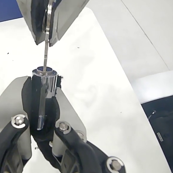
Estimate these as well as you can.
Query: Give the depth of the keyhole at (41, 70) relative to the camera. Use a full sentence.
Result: From where the picture was taken, the keyhole at (41, 70) is about 11.0 centimeters away.
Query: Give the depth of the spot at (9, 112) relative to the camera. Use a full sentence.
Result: From where the picture was taken, the spot at (9, 112) is about 8.3 centimeters away.
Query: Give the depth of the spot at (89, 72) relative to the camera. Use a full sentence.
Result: From where the picture was taken, the spot at (89, 72) is about 46.9 centimeters away.
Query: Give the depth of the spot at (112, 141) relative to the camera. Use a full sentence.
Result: From where the picture was taken, the spot at (112, 141) is about 37.2 centimeters away.
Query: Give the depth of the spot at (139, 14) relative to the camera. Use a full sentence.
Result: From where the picture was taken, the spot at (139, 14) is about 166.0 centimeters away.
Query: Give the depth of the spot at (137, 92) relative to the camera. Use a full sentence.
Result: From where the picture was taken, the spot at (137, 92) is about 77.0 centimeters away.
